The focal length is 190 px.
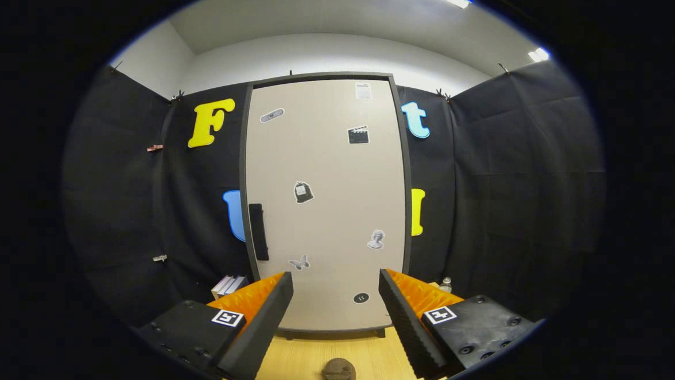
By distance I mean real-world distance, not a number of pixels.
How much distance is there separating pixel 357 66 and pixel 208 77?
1.12 meters

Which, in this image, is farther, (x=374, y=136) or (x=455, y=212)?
(x=455, y=212)

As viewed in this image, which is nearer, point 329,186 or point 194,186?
point 329,186

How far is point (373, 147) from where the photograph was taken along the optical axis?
0.43 metres

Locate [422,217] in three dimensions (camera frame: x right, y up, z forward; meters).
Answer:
(0.502, -0.183, 1.028)

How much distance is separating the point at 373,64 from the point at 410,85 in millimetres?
316

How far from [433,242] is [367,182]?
89.9 centimetres

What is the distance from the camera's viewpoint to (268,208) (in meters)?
0.43

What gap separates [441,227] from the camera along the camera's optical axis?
103.8cm

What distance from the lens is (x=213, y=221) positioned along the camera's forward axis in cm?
78.6

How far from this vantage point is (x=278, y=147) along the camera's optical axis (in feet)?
1.43

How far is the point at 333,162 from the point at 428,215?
0.85m

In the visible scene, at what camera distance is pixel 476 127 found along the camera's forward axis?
0.83 metres

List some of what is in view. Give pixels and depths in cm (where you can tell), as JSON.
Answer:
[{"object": "dark vertical handle", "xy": [258, 232], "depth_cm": 42.3}, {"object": "shoe cabinet", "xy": [326, 203], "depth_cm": 42.9}, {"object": "brownish shoe", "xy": [339, 372]}, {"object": "wooden table", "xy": [302, 357]}, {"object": "small bottle", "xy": [446, 283]}]

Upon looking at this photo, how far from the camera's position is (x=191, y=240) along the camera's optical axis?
28.48 inches

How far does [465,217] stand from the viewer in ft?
3.14

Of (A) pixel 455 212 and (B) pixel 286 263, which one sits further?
(A) pixel 455 212

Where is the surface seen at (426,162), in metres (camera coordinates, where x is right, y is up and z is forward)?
(0.530, 0.193, 1.029)
